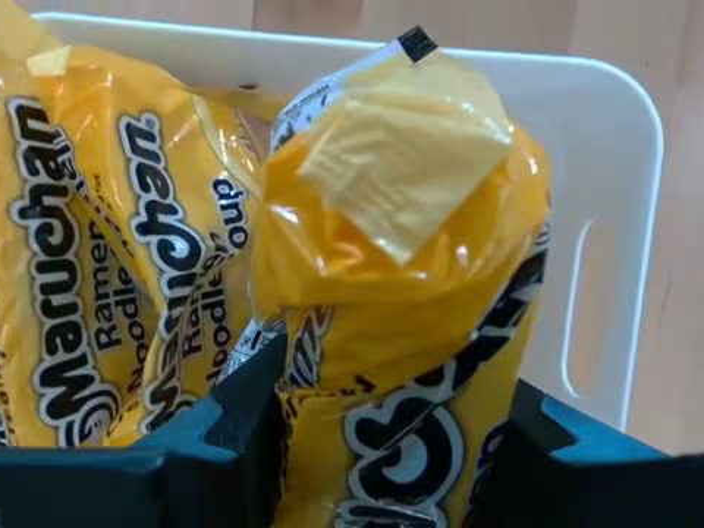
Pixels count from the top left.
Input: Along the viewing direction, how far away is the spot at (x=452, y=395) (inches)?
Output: ~2.6 in
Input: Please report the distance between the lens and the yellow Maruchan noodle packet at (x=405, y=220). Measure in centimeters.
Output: ~6.2 cm
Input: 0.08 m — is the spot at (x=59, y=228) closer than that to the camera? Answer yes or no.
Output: no
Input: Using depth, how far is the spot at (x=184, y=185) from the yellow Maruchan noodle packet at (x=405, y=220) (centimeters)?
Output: ~7.9 cm
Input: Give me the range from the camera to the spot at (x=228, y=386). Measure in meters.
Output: ~0.075 m
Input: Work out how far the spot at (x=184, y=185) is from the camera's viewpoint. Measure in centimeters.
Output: ~12.0 cm
